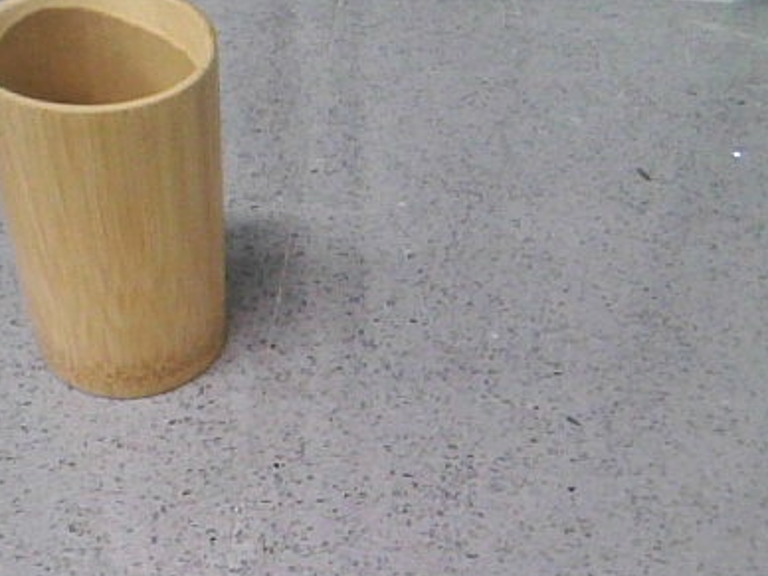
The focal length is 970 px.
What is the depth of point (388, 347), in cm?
40.3
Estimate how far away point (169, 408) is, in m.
0.378
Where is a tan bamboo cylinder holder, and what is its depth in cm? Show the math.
Location: (92, 72)
Edges: (5, 214), (220, 159)
Apparent size = sqrt((220 - 5)^2 + (214 - 159)^2) = 222 px
True size ≈ 7.4 cm
Distance from the camera = focal length * true size / apparent size = 970 * 7.4 / 222 = 32.3 cm
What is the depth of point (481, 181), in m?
0.481
